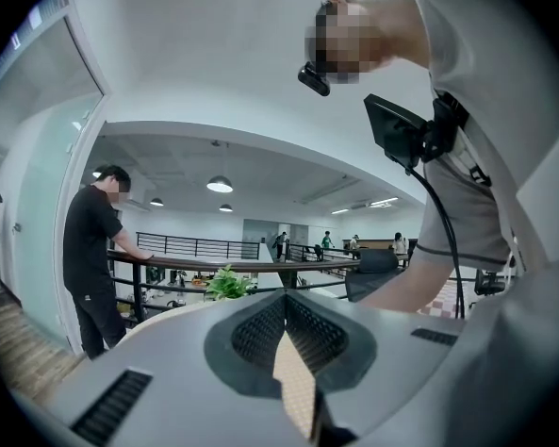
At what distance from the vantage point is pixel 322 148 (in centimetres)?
143.0

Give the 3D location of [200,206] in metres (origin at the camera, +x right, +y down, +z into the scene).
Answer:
(-3.310, -0.677, 5.481)

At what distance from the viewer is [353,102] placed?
5.906 feet

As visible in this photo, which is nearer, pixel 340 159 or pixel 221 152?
pixel 340 159

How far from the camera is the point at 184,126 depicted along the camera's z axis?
1.002 meters

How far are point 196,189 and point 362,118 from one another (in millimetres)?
6087

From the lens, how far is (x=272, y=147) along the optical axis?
4.432 feet

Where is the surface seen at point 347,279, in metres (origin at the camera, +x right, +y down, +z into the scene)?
(0.436, 0.365, 0.834)

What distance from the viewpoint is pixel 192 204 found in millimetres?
5382

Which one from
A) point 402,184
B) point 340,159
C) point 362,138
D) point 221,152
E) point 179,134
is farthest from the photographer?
point 221,152

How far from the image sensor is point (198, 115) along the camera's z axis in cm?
100.6

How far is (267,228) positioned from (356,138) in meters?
5.151

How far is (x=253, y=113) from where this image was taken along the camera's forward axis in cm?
119.7

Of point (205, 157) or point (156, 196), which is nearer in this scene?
point (205, 157)

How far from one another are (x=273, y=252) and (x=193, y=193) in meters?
4.313

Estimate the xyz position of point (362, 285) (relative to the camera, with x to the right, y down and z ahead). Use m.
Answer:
(0.534, 0.404, 0.803)

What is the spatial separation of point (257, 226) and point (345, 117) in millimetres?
5223

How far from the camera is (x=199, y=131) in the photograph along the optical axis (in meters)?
1.085

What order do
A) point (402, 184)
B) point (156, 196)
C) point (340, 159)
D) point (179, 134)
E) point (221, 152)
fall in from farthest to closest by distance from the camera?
point (156, 196)
point (221, 152)
point (402, 184)
point (340, 159)
point (179, 134)

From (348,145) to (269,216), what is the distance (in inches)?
191.93

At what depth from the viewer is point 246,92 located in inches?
47.43

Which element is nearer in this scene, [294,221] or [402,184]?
[402,184]

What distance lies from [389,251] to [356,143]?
1569 millimetres
